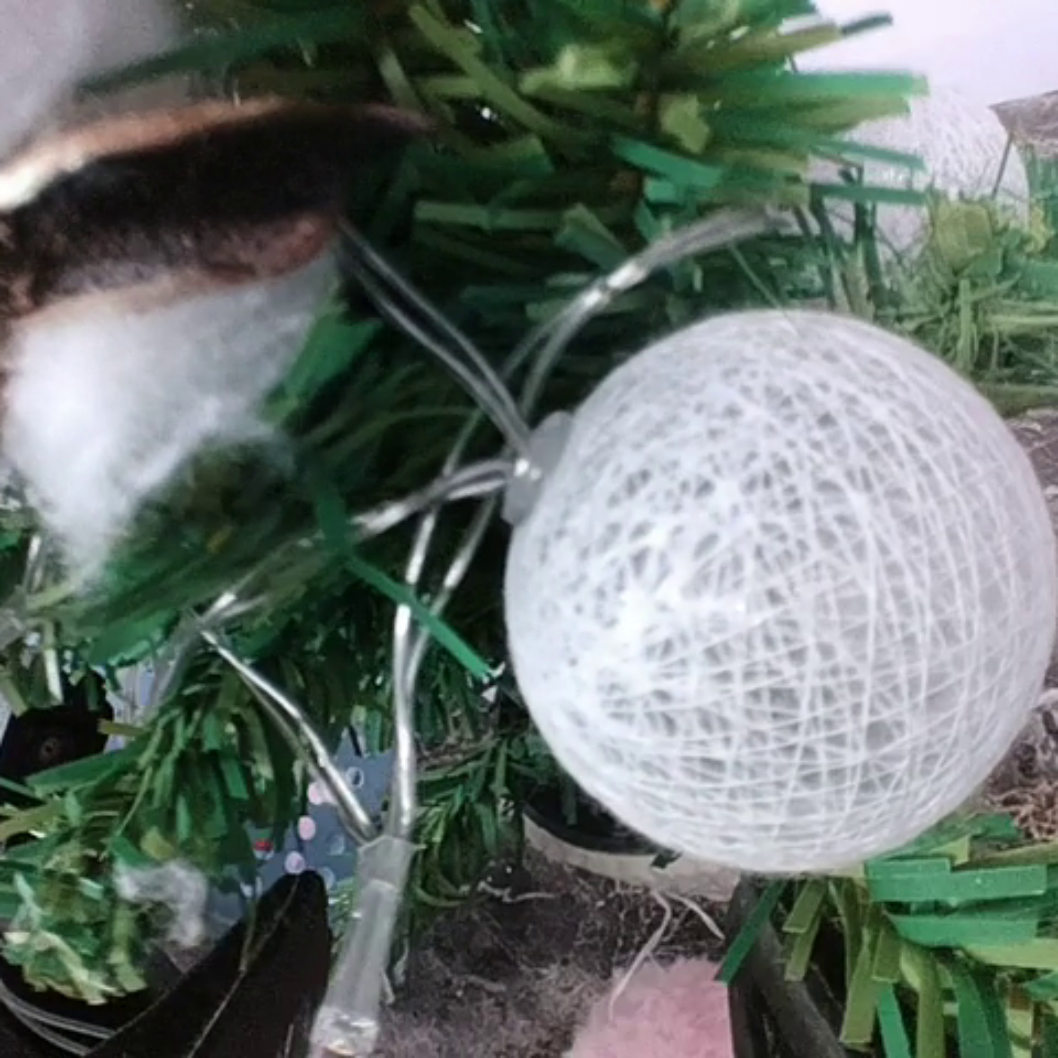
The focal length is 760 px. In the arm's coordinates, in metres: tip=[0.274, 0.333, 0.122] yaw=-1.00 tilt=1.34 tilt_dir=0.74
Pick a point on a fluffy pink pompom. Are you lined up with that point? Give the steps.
Fluffy pink pompom: at (671, 1008)
Going straight down, the gripper lands at: (796, 1014)
Offset right in the picture ≈ -0.036 m
Offset up in the picture ≈ 0.010 m
Picture right, in the arm's axes = (cos(yaw), sin(yaw)) = (cos(-1.00), sin(-1.00)) = (0.540, -0.841)
Picture up, in the arm's axes = (-sin(yaw), cos(yaw)) = (0.841, 0.540)
Move = offset right × picture right + offset up × picture up = -0.036 × (0.540, -0.841) + 0.010 × (0.841, 0.540) = (-0.011, 0.036) m
Goal = tip + move = (0.274, 0.333) + (-0.011, 0.036) = (0.263, 0.369) m
Distance to move = √((-0.011)² + 0.036²) = 0.038 m
Lined up (within 0.02 m)? 0.038 ≥ 0.02, so no
